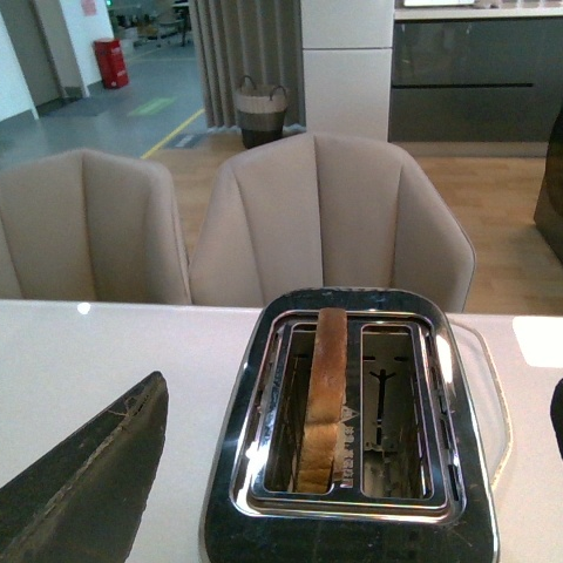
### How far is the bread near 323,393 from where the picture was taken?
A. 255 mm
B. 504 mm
A. 255 mm

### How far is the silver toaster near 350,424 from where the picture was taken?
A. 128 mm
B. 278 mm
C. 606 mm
B. 278 mm

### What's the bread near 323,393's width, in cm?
2.0 cm

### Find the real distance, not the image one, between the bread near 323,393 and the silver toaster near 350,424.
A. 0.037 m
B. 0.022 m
A. 0.037 m

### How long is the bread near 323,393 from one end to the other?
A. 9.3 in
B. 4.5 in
B. 4.5 in

